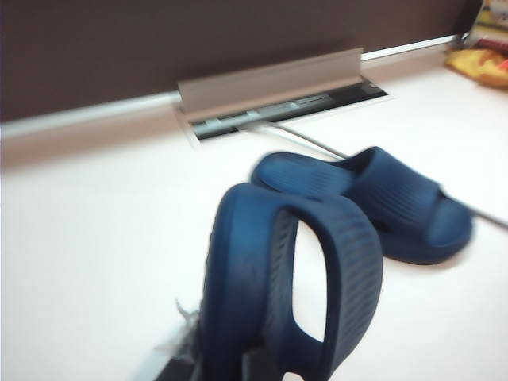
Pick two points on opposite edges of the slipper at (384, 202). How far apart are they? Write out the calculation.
Actual size ≈ 23.7 cm
Edges: (296, 154), (464, 246)
Apparent size = sqrt((464 - 296)^2 + (246 - 154)^2) = 192 px
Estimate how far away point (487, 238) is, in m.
0.449
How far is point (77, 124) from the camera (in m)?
0.627
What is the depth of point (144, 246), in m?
0.432
